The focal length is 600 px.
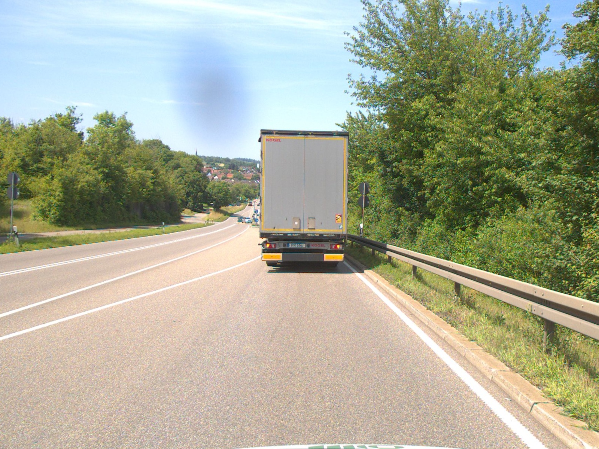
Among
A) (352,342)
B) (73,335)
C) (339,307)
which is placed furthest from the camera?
(339,307)

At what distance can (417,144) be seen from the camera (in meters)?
24.0

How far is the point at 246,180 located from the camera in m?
17.2

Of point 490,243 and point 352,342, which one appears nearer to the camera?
point 352,342

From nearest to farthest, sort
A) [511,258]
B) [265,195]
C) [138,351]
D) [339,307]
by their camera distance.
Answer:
1. [138,351]
2. [339,307]
3. [511,258]
4. [265,195]

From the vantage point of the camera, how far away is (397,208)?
101ft

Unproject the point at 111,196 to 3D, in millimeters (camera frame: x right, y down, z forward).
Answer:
(-21316, -3040, 69671)

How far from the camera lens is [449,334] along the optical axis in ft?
25.7

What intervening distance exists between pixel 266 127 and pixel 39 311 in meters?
8.93

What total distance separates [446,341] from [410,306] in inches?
113

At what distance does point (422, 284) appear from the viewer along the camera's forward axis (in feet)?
44.5

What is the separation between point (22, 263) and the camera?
65.3ft

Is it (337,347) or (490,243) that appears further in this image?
(490,243)

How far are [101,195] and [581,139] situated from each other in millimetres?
61538

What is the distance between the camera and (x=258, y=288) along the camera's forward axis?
13634 mm

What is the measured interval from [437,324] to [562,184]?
13.3ft

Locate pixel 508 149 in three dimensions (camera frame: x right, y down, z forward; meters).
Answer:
(5.73, -1.96, 16.31)

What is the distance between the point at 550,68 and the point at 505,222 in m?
6.49

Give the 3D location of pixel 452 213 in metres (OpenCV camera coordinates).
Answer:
(5.38, -0.38, 21.09)

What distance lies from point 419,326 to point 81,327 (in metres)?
4.78

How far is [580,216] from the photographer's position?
10676mm

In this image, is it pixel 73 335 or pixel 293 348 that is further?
pixel 73 335

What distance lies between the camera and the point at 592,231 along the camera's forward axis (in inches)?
406
